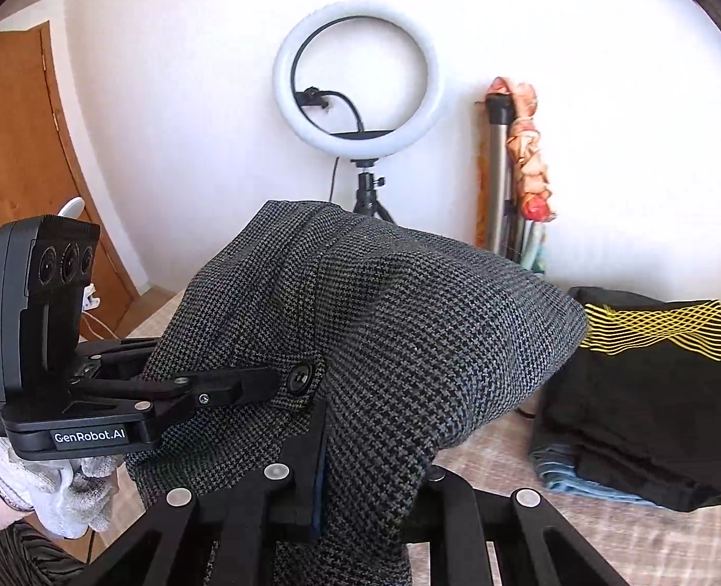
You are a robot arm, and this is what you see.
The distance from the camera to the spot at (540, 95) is 0.303 m.
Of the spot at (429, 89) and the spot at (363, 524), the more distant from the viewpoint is the spot at (429, 89).
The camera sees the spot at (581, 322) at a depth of 0.113 m.
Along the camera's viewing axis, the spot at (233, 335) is 0.128 m out.
